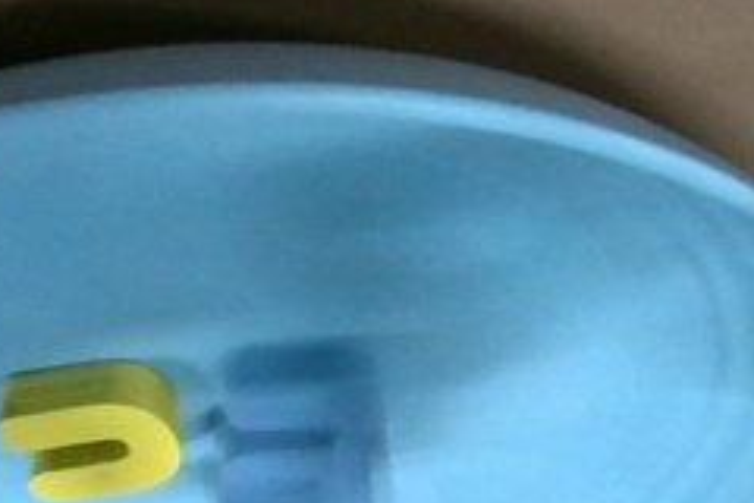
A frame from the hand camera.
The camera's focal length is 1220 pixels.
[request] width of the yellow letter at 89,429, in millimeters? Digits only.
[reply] 25
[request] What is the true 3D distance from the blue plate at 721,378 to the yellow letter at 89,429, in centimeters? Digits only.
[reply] 9.6
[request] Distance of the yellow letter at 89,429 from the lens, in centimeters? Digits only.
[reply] 17.0
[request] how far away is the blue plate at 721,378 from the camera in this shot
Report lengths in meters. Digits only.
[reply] 0.191
